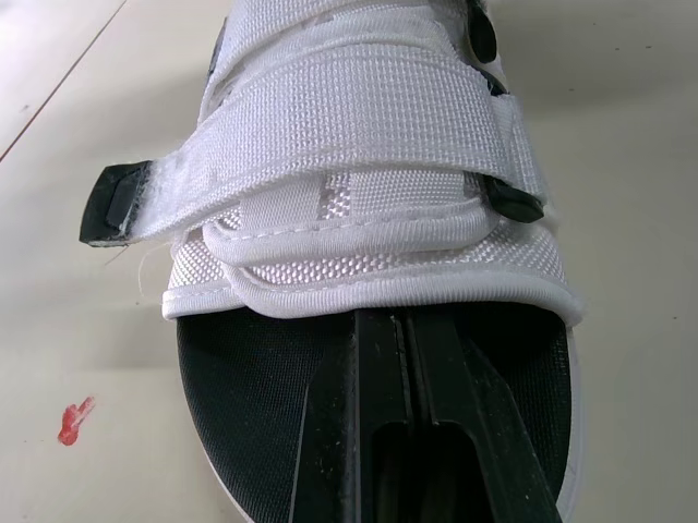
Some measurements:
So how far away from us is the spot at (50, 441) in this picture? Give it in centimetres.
around 12 centimetres
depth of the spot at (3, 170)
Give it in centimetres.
around 20 centimetres
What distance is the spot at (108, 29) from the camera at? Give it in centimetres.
around 26 centimetres
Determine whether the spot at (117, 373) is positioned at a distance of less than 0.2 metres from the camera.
yep
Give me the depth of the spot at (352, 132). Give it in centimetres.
around 8 centimetres
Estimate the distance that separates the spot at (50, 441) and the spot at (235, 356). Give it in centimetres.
around 7 centimetres
